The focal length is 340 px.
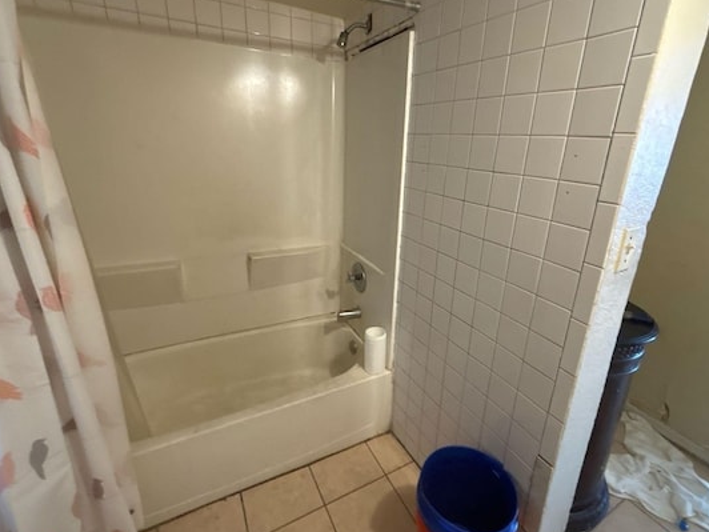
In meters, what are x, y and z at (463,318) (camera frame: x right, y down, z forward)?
(0.35, 0.17, 1.08)

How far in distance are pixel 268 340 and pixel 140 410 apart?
694mm

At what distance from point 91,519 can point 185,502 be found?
289 millimetres

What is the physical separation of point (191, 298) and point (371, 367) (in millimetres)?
962

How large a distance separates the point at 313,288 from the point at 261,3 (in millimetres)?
1403

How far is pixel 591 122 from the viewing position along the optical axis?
0.66 metres

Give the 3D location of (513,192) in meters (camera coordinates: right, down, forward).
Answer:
(0.42, -0.19, 0.85)

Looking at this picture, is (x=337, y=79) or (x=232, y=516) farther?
(x=337, y=79)

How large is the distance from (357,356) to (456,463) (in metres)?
0.80

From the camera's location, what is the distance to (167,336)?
1.79m

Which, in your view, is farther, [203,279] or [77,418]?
[203,279]

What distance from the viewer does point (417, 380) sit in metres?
1.38

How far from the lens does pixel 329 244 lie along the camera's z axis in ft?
6.42

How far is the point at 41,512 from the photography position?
36.3 inches

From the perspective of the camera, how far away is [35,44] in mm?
1300

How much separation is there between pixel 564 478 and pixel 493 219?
723 mm

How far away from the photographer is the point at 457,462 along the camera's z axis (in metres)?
1.10

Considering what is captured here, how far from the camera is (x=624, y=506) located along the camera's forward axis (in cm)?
126

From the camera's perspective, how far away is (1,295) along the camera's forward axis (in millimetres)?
809

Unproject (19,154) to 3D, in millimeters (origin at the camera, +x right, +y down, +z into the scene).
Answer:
(-728, -248, 805)
